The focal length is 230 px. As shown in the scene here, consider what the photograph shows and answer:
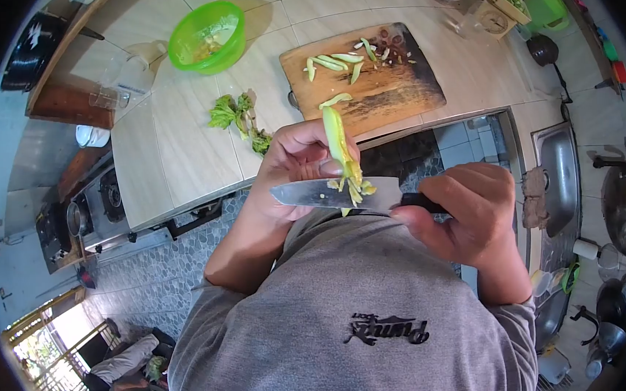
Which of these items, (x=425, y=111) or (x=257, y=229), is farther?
(x=425, y=111)

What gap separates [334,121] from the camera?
144mm

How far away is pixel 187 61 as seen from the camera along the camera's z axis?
49.3 centimetres

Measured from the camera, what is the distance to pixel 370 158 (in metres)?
1.360

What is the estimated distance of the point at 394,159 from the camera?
4.527 ft

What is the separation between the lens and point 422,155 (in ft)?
4.425

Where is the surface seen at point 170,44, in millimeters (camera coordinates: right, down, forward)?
(-393, -416, 421)

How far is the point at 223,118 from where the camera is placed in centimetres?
53.4

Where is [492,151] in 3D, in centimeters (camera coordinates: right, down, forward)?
(130.5, -33.6, 124.0)

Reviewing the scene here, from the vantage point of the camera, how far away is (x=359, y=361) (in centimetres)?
13.5

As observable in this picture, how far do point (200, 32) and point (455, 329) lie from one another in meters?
0.851

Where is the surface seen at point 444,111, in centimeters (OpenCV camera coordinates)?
(35.5, -23.1, 50.9)

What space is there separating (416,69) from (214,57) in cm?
51.4

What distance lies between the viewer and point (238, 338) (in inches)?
6.55

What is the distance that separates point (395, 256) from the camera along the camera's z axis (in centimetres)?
24.4

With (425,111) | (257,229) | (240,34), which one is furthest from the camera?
(425,111)

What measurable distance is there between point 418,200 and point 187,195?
1.948 feet

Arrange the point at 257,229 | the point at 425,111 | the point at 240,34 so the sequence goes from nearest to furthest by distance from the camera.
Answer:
the point at 257,229, the point at 240,34, the point at 425,111

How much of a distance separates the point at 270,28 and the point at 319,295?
675mm

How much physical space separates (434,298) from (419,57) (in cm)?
60.1

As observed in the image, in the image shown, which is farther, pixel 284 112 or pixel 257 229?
pixel 284 112

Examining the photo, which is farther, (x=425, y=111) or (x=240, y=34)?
(x=425, y=111)

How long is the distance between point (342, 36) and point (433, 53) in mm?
270
